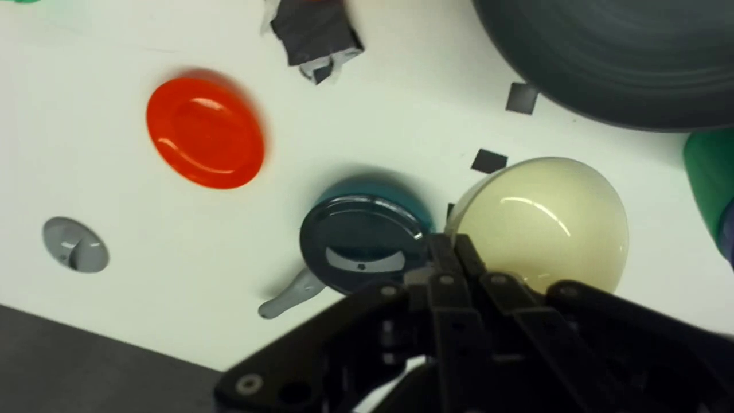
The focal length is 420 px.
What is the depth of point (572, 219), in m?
0.18
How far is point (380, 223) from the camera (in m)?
0.33
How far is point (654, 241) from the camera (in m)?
0.32
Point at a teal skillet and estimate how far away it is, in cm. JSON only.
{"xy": [367, 241], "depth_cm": 33.7}
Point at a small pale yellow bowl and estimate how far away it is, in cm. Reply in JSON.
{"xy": [553, 215], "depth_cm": 18.3}
